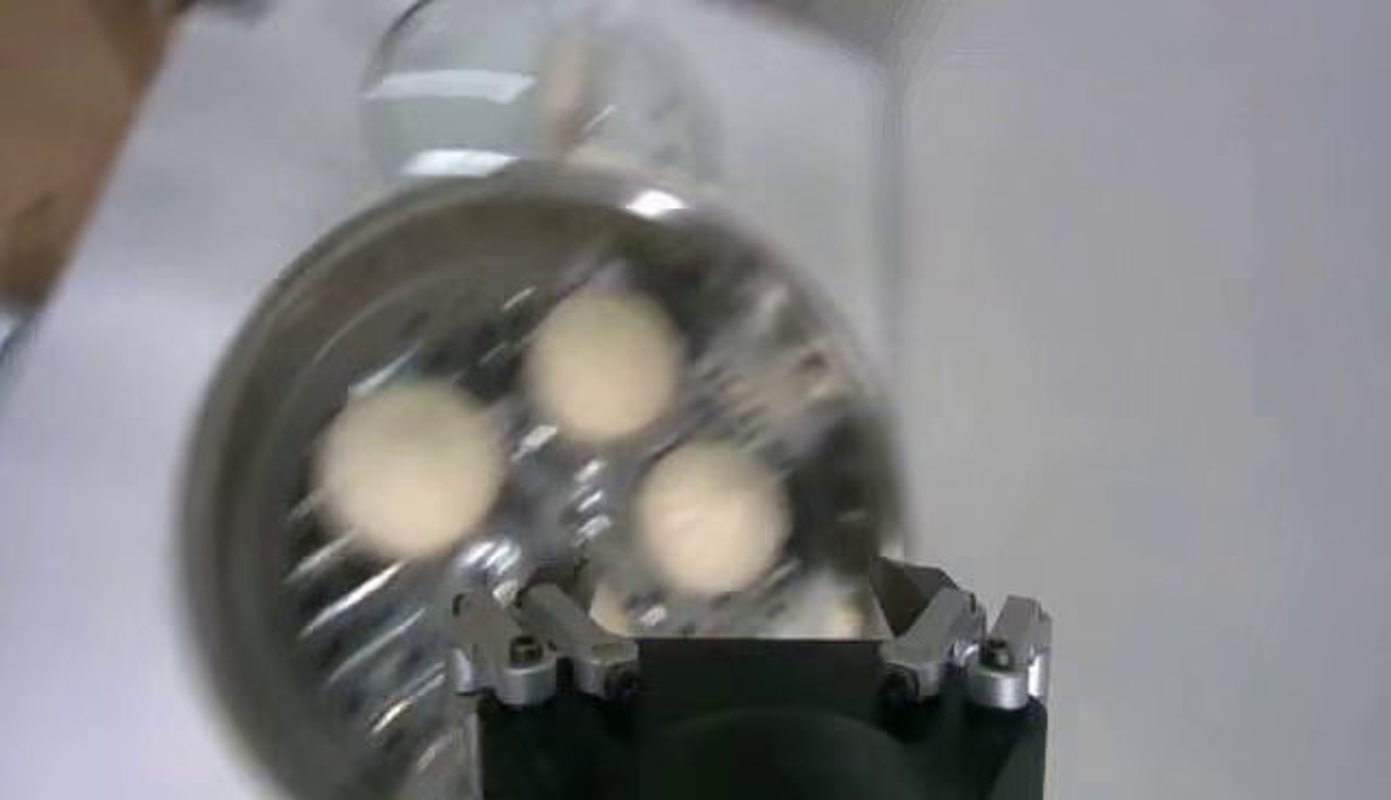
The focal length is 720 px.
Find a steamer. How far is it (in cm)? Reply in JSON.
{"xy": [261, 438], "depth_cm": 29.9}
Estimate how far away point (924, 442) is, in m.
0.60
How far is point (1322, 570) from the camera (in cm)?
31.1
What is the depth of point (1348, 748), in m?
0.29
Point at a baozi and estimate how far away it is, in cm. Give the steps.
Location: (605, 361)
Edge pixels: (538, 400), (671, 326)
Apparent span = √((671 - 538)² + (400 - 326)²) = 152 px
True span ≈ 7.8 cm
Distance = focal length · true span / apparent span = 720 · 7.8 / 152 = 36.9 cm
